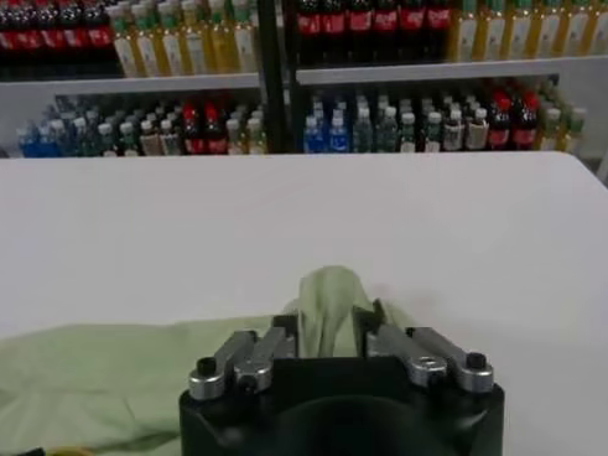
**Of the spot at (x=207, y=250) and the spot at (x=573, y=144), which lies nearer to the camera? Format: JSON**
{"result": "spot at (x=207, y=250)"}

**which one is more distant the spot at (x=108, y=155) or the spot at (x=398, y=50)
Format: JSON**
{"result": "spot at (x=108, y=155)"}

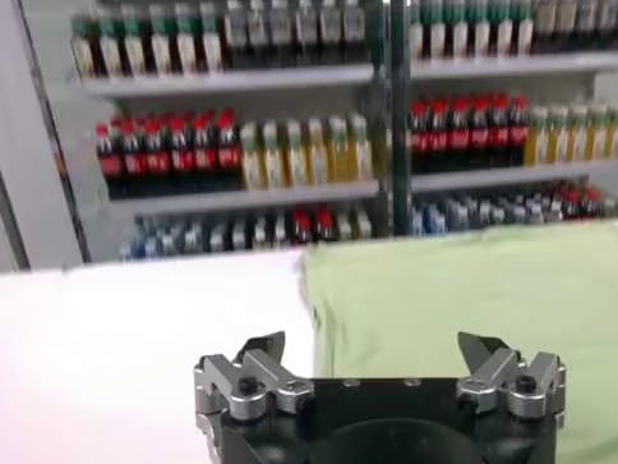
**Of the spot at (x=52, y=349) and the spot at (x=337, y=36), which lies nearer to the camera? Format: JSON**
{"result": "spot at (x=52, y=349)"}

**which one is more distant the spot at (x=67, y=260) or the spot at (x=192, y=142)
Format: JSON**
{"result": "spot at (x=67, y=260)"}

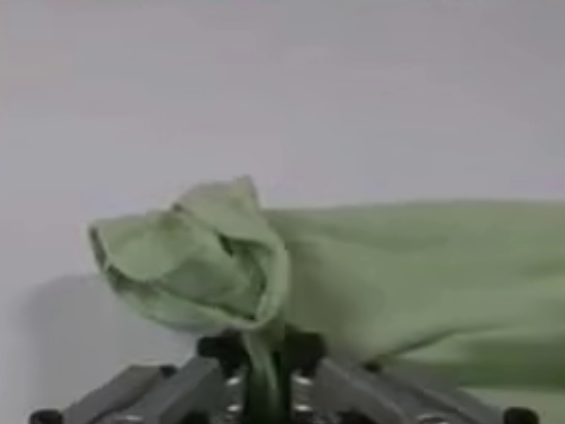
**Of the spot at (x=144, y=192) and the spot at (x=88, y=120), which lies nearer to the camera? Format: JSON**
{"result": "spot at (x=144, y=192)"}

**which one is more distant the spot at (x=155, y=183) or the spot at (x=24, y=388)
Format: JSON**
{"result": "spot at (x=155, y=183)"}

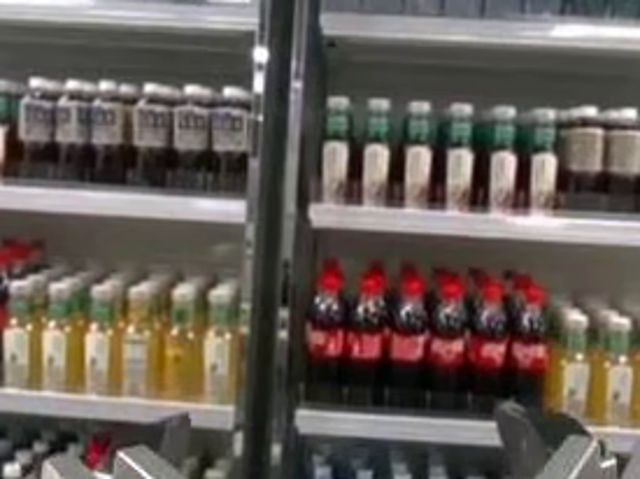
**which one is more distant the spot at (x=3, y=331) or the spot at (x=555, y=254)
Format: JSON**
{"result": "spot at (x=555, y=254)"}

